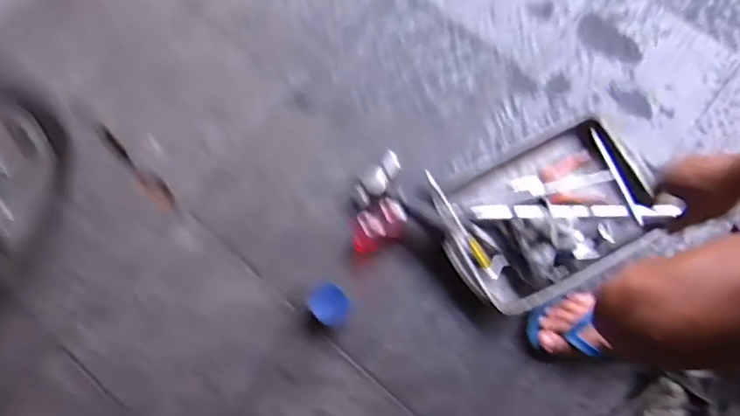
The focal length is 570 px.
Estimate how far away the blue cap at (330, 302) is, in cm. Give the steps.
Endpoints: (328, 282), (328, 327)
Real span ≈ 7.2 cm
Apparent span = 327 − 282 = 45 px
Depth = focal length × real span / apparent span = 570 × 7.2 / 45 = 91.2 cm
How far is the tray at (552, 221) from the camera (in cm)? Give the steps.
Endpoints: (451, 265), (644, 173)
Real span ≈ 35.7 cm
Apparent span = √((644 − 451)² + (265 − 173)²) = 214 px
Depth = focal length × real span / apparent span = 570 × 35.7 / 214 = 95.1 cm
